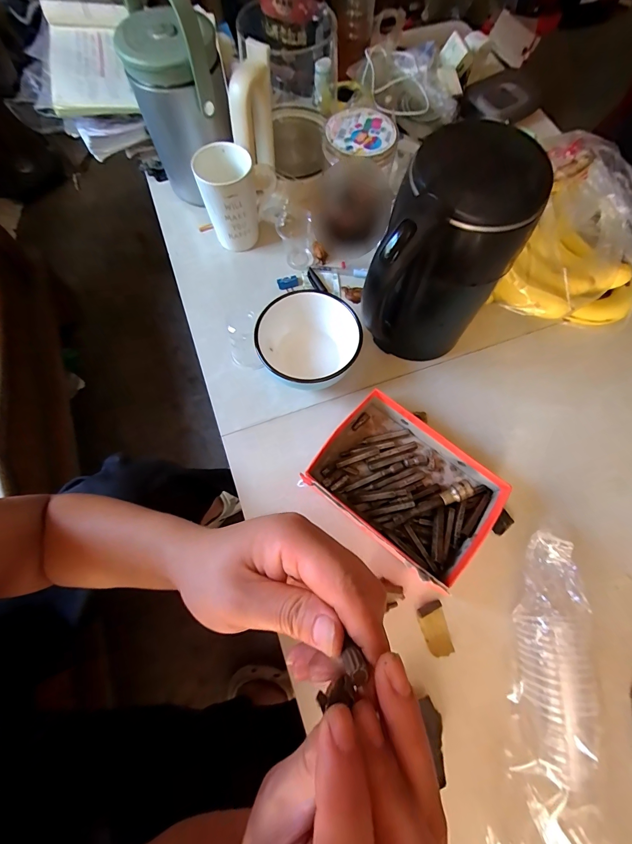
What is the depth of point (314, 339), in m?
0.451
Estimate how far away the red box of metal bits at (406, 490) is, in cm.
43.6
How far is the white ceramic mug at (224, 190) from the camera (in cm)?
54.7
